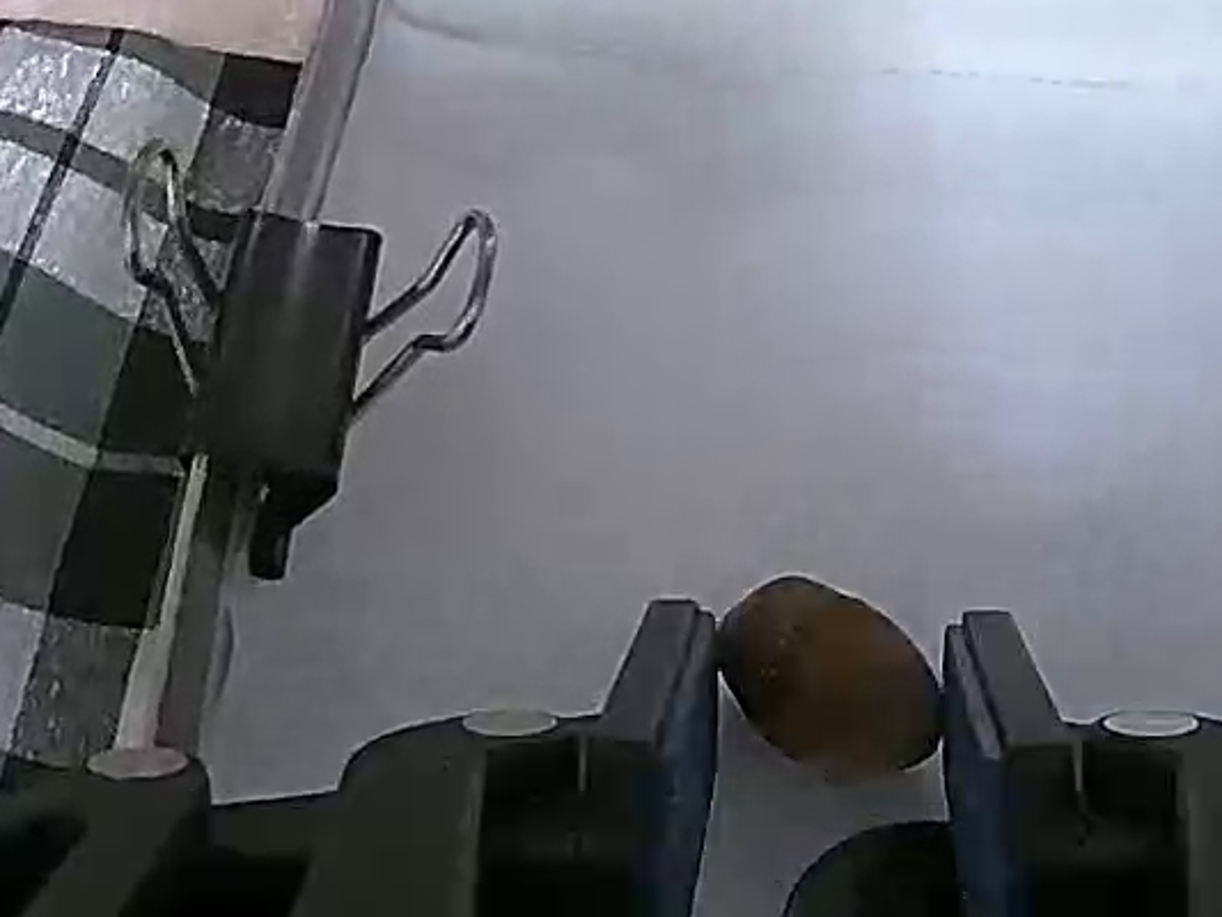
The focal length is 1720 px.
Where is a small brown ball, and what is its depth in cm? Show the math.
Position in the image: (833, 679)
Opposite edges: (745, 596), (913, 764)
Size in pixels = sqrt((913 - 745)^2 + (764 - 596)^2) = 238 px
Physical size: about 2.4 cm
Distance = focal length * physical size / size in pixels = 1720 * 2.4 / 238 = 17.3 cm
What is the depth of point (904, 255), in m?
0.22
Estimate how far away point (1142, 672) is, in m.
0.18
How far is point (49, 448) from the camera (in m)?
0.18
